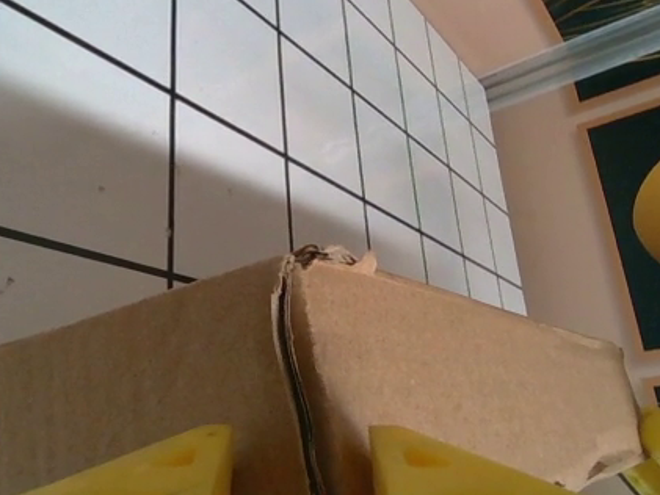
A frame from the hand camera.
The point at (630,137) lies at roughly 84 centimeters from the camera.
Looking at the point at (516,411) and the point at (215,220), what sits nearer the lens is the point at (516,411).
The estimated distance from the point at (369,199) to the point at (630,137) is 52 centimeters.
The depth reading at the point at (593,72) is 88 centimeters.
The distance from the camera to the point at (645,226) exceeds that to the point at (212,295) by 70 centimeters.
